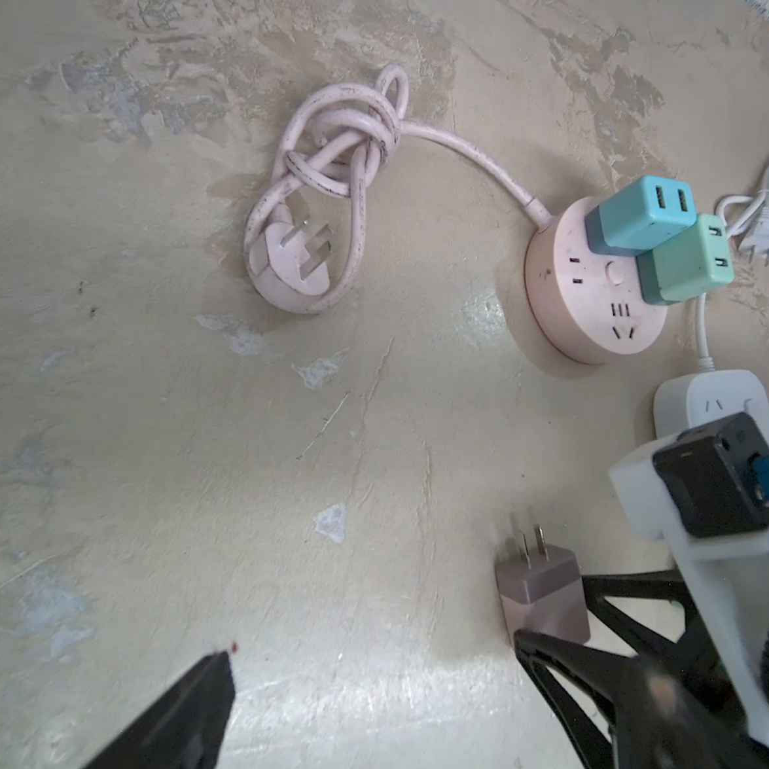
In the frame, the green charger at (685, 262) relative to the plug at (539, 597) is on the right.
To place the plug at (539, 597) at the white socket block at (701, 400), the robot would have to move it horizontally to the right in the image.
To align with the gripper, the round pink socket at (592, 298) must be shifted in the image frame to the left.
Increasing the gripper's distance from the blue charger at (640, 211) requires a lateral move to the left.
Gripper direction (vertical, image) to get away from the green charger at (685, 262): down.
